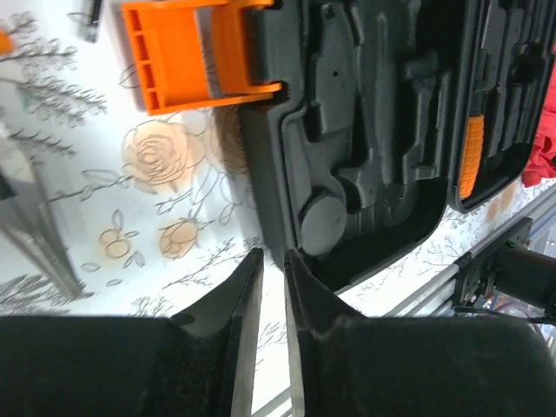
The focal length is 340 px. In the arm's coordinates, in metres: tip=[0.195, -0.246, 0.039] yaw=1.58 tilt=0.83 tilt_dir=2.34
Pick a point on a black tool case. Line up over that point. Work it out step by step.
Black tool case: pixel (354, 151)
Where the gripper would land: (235, 234)
Offset right in the image ≈ 0.071 m
Offset up in the image ≈ 0.036 m
Image right, in the arm's axes = (cos(yaw), sin(yaw)) = (cos(1.58), sin(1.58)) = (-0.009, 1.000)
Image up, in the arm's axes = (-sin(yaw), cos(yaw)) = (-1.000, -0.009)
Move = offset right * image right + offset up * image up = 0.071 * (-0.009, 1.000) + 0.036 * (-1.000, -0.009) = (-0.037, 0.071) m
Target = tip + move = (0.195, -0.246) + (-0.037, 0.071) = (0.158, -0.175) m
Distance to move = sqrt((-0.037)^2 + 0.071^2) = 0.080 m
Lined up already (within 0.02 m)? 0.080 >= 0.02, so no
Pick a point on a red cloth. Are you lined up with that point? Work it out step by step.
Red cloth: pixel (539, 167)
Where the gripper would land: (235, 234)
Offset right in the image ≈ 0.400 m
Offset up in the image ≈ -0.013 m (measured in the arm's xy plane; from this camera angle, the point appears above the landing spot)
Image right, in the arm's axes = (cos(yaw), sin(yaw)) = (cos(1.58), sin(1.58)) = (-0.009, 1.000)
Image up, in the arm's axes = (-sin(yaw), cos(yaw)) = (-1.000, -0.009)
Move = offset right * image right + offset up * image up = 0.400 * (-0.009, 1.000) + (-0.013) * (-1.000, -0.009) = (0.009, 0.400) m
Target = tip + move = (0.195, -0.246) + (0.009, 0.400) = (0.204, 0.154) m
Distance to move = sqrt(0.009^2 + 0.400^2) = 0.400 m
Lined up (within 0.02 m)? 0.400 >= 0.02, so no
